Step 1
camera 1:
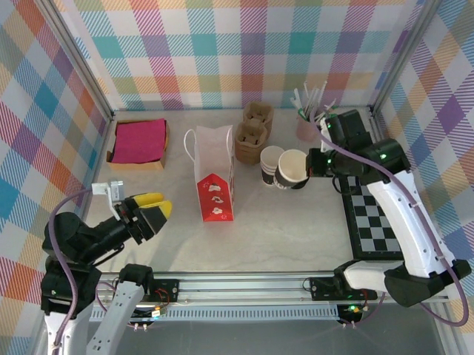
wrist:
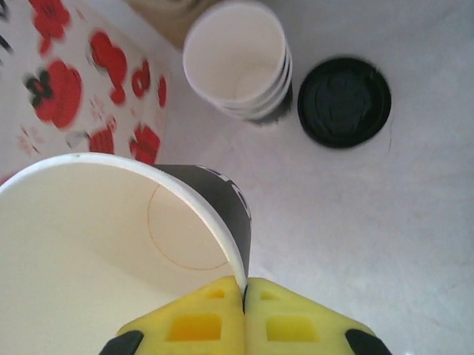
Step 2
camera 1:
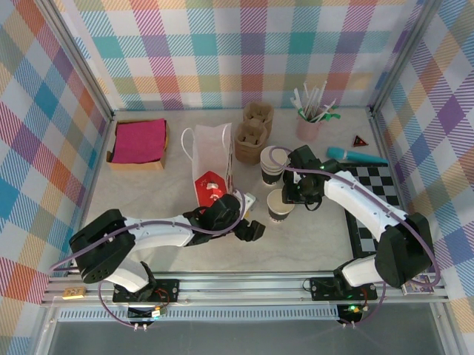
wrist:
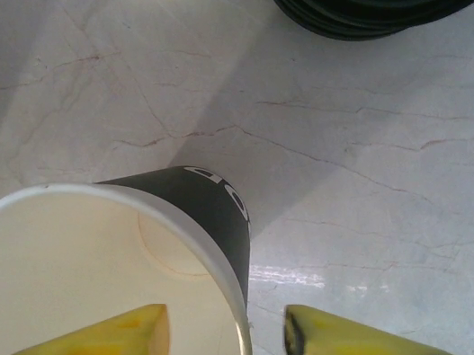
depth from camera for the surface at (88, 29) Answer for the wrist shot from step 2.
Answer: approximately 0.184 metres
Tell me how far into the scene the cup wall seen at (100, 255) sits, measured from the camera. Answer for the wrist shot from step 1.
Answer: approximately 0.139 metres
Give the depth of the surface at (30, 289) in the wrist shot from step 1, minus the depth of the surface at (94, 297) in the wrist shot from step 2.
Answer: -0.029 metres
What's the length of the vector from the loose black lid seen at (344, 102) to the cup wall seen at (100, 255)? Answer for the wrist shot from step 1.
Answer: approximately 0.285 metres
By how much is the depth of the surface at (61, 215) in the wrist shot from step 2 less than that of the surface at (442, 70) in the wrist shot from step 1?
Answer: 0.237 metres
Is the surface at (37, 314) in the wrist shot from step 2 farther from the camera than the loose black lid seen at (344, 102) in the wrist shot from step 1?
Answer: nope
